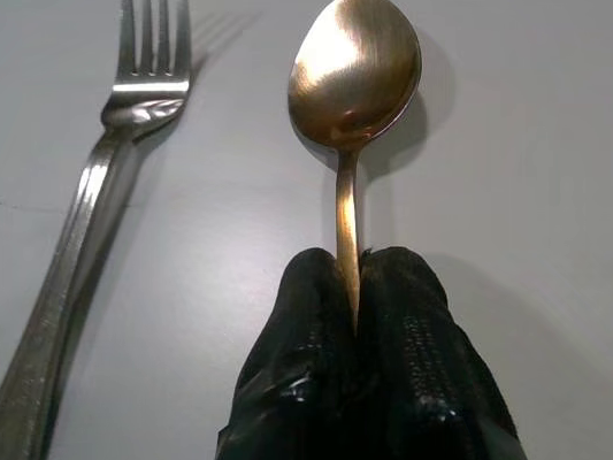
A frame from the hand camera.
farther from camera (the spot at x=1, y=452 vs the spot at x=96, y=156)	spot at x=96, y=156
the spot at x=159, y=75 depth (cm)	13.3
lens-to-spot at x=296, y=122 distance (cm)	11.6
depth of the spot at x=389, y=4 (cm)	11.5
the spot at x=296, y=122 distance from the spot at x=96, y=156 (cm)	5.4
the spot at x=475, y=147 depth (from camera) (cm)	12.1
